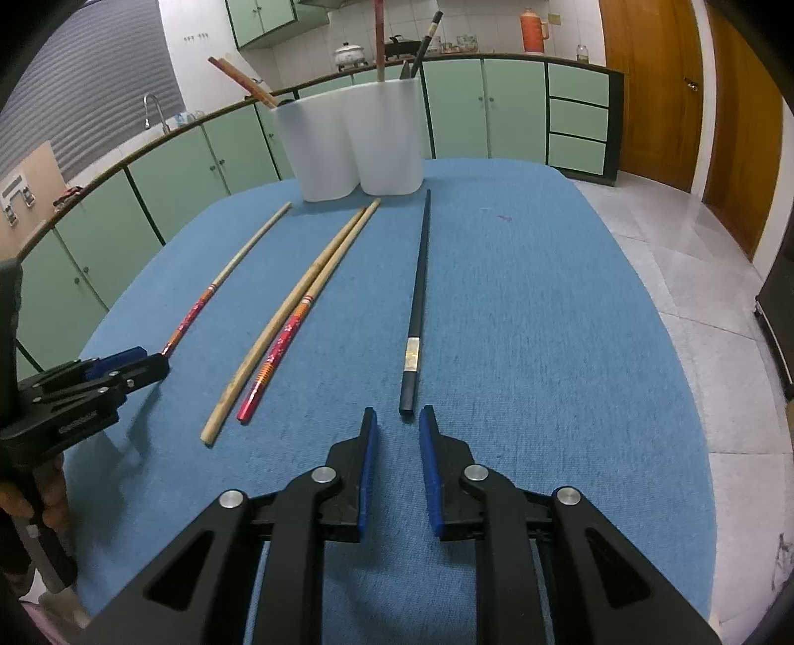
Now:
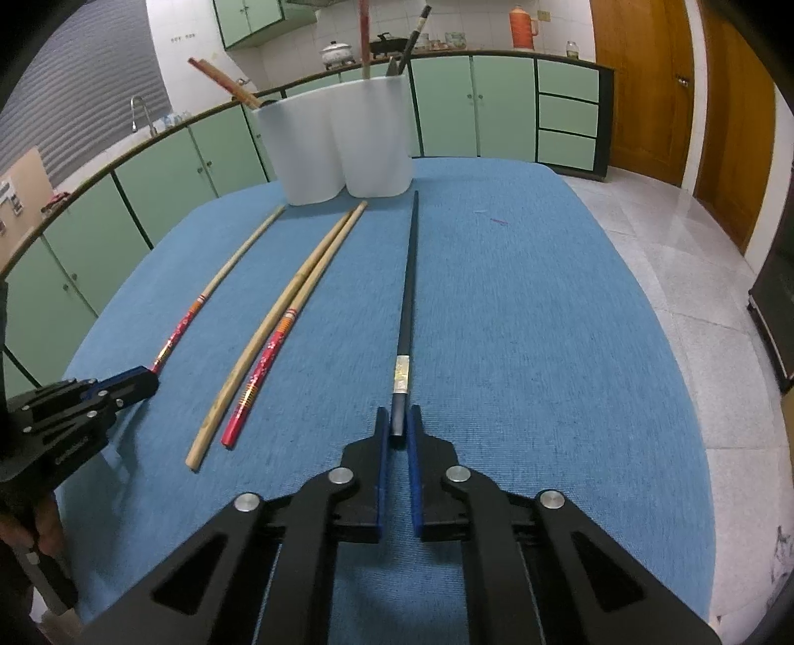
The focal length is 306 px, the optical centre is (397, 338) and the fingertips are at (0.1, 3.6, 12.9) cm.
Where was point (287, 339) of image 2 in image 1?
[303, 323]
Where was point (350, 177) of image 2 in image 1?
[364, 175]
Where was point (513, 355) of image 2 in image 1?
[515, 340]
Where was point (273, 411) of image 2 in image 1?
[289, 388]
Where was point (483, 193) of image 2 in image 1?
[490, 191]
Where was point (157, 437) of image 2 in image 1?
[170, 416]
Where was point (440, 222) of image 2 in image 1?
[448, 219]
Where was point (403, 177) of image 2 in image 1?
[415, 176]
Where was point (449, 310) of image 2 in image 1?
[455, 299]
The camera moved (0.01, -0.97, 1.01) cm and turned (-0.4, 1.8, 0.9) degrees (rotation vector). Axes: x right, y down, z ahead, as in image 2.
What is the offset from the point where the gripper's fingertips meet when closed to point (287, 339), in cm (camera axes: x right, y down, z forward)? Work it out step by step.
Same point in image 1: (303, 323)
Lens distortion: small
With the camera's turn undone = (303, 323) rotated by (0.4, -1.8, -0.9) degrees = (292, 322)
Parallax in y = 322 - 339 = -17 px
Pixels from centre = 322 - 338 = -16 px
Depth = (focal length × move down - pixels from centre × move ahead) / parallax = (306 × (-0.97) - (-16) × 1.01) / (-17) = (-296.82 - (-16.16)) / (-17) = -280.66 / (-17) = 16.5 cm
Right of the camera ≈ -6.2 cm
Down from the camera ≈ 0.1 cm
From the fingertips = (right, down, depth) - fingertips = (-6.2, 0.1, 16.5) - (0.1, 3.6, 12.9) = (-6.3, -3.5, 3.6) cm
Between the fingers? no
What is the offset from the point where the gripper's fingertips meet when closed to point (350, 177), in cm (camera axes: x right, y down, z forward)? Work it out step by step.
Same point in image 1: (364, 175)
Lens distortion: too large to triangulate
Estimated depth ≈ 27.5 cm
Right of the camera ≈ -4.7 cm
Down from the camera ≈ -16.2 cm
From the fingertips = (right, down, depth) - fingertips = (-4.7, -16.2, 27.5) - (0.1, 3.6, 12.9) = (-4.8, -19.8, 14.6) cm
Between the fingers? no
